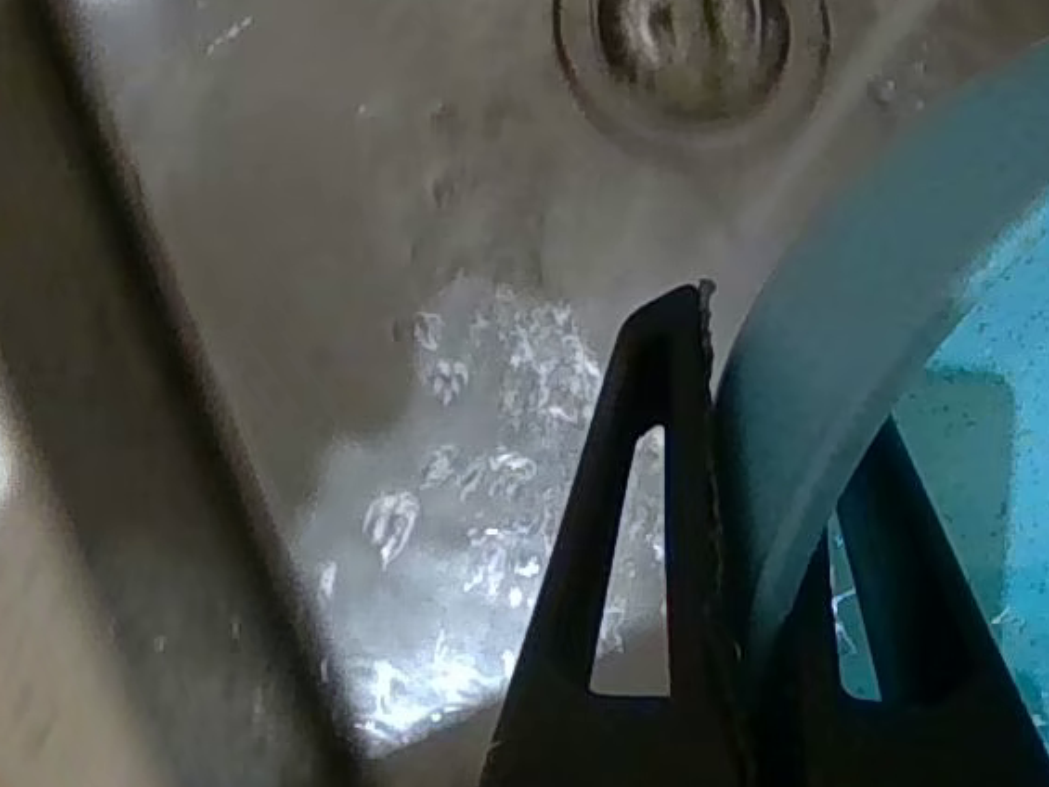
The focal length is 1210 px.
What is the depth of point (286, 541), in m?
0.443
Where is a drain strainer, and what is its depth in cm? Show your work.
Pixel: (686, 15)
Edge pixels: (553, 18), (824, 33)
Apparent size = √((824 - 553)² + (33 - 18)²) = 271 px
True size ≈ 11.5 cm
Distance from the camera = focal length · true size / apparent size = 1210 · 11.5 / 271 = 51.3 cm
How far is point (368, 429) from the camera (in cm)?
45.4
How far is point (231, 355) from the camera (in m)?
0.445
